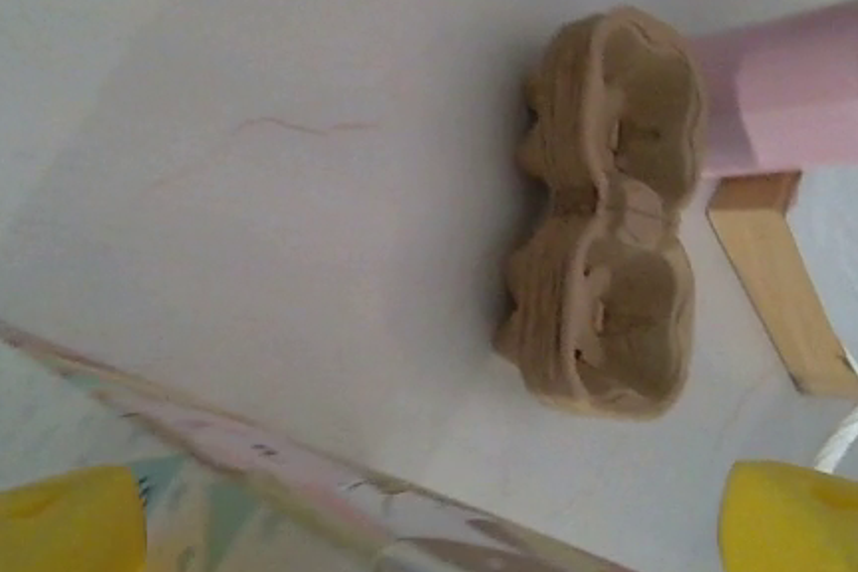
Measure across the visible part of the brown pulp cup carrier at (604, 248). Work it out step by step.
True span ≈ 20.9 cm
Edge pixels: (586, 414), (630, 9)
Apparent span = √((630 - 586)² + (414 - 9)²) = 407 px
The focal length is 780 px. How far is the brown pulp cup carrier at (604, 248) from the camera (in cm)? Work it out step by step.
Distance from the camera = focal length × true span / apparent span = 780 × 20.9 / 407 = 40.1 cm
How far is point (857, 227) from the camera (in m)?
0.66
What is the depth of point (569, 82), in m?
0.40
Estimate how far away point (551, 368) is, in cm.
37.9
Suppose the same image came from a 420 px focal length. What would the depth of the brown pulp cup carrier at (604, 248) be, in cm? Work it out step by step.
Distance from the camera = focal length × true span / apparent span = 420 × 20.9 / 407 = 21.6 cm
